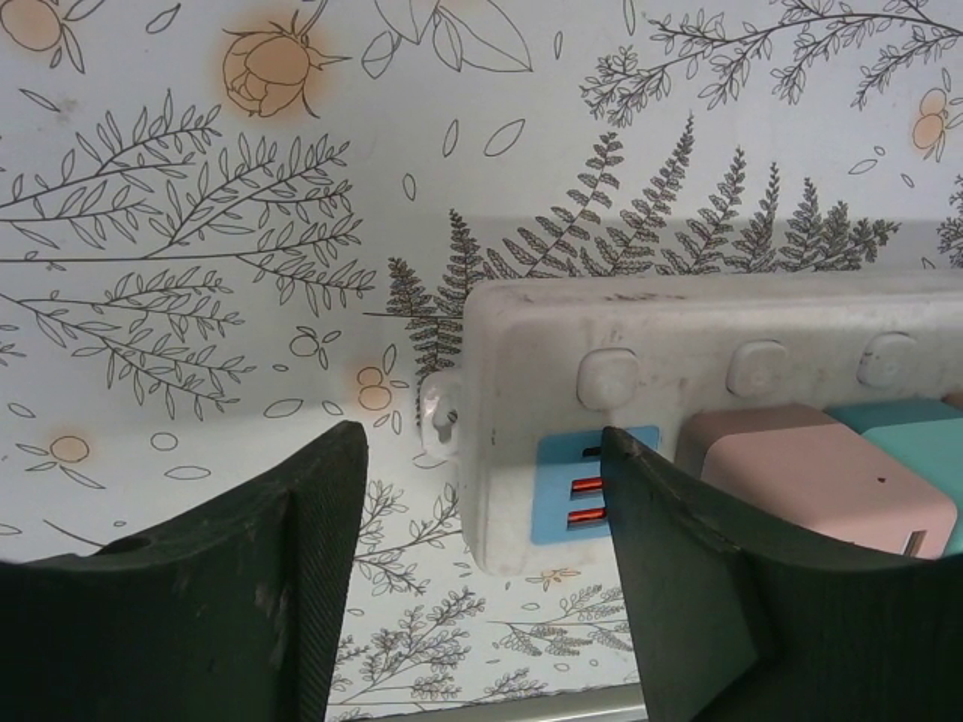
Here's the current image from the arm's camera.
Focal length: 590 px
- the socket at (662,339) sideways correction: 44 mm right
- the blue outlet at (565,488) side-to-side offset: 22 mm right
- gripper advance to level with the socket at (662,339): 15 mm
